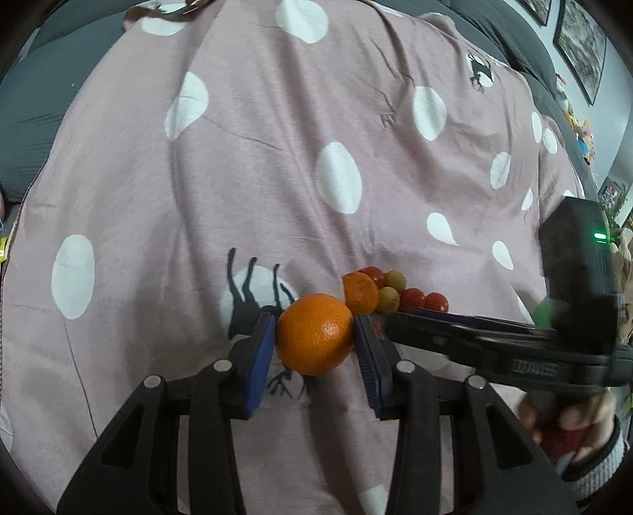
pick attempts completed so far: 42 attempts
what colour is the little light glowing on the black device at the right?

bright green

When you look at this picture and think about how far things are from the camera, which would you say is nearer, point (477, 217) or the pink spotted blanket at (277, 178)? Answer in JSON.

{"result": "pink spotted blanket at (277, 178)"}

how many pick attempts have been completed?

42 attempts have been completed so far.

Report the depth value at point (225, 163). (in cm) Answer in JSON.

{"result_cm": 16.2}

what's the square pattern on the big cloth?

it's not squares, it's white spots

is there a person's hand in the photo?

yes, there's a hand at the lower right.

